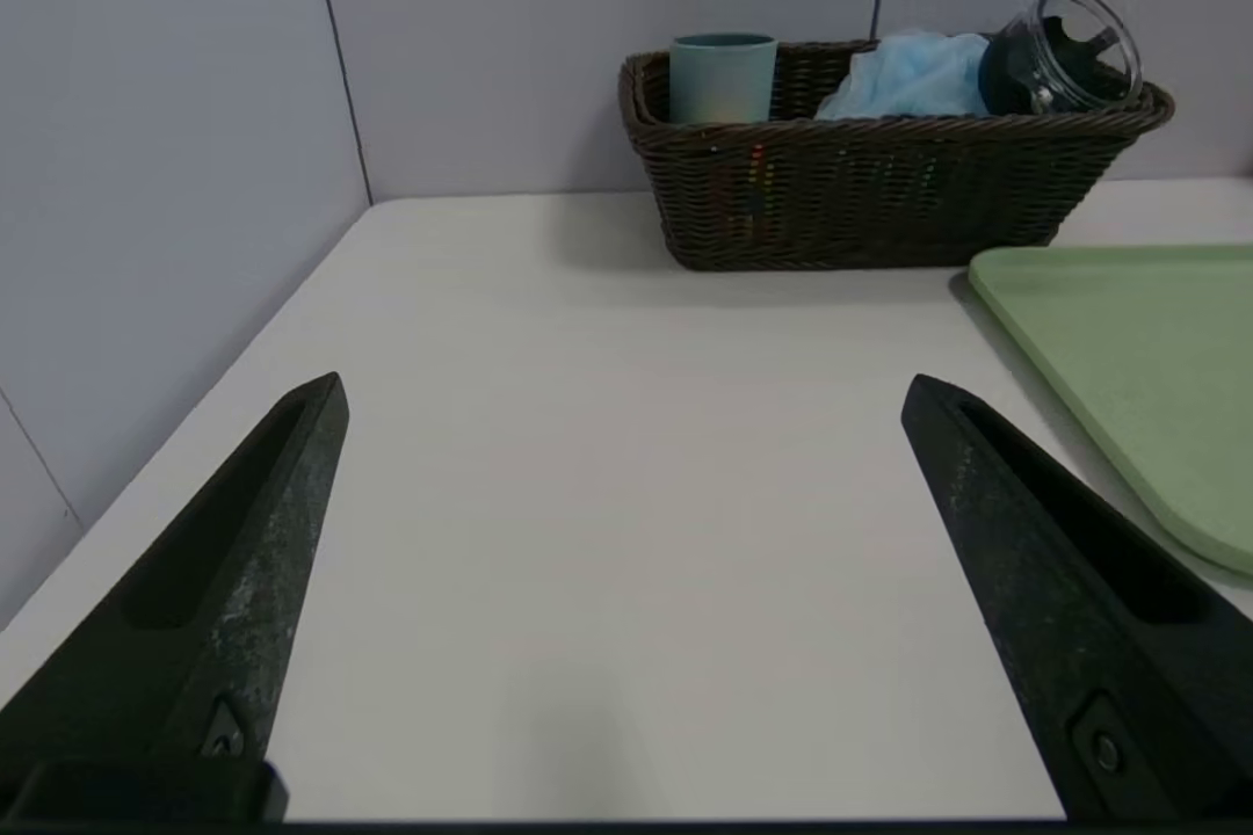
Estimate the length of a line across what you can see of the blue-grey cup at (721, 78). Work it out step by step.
Actual size ~ 6.9 cm
Opposite edges: (671, 78), (773, 78)
Size in pixels = 773 - 671 = 102 px
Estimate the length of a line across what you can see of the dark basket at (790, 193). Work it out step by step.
Actual size ~ 26.2 cm
Opposite edges: (642, 160), (1128, 147)
Size in pixels = sqrt((1128 - 642)**2 + (160 - 147)**2) = 486 px
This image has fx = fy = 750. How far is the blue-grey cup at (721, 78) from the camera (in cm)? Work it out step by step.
Depth = focal length * actual size / size in pixels = 750 * 6.9 / 102 = 50.7 cm
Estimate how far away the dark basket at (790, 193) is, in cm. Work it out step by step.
Depth = focal length * actual size / size in pixels = 750 * 26.2 / 486 = 40.4 cm
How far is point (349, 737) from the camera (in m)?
0.23
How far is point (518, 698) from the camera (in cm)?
23.7
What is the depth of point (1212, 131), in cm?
54.6
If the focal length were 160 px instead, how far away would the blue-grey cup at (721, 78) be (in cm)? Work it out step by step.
Depth = focal length * actual size / size in pixels = 160 * 6.9 / 102 = 10.8 cm
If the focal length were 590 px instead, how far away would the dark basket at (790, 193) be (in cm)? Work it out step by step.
Depth = focal length * actual size / size in pixels = 590 * 26.2 / 486 = 31.8 cm
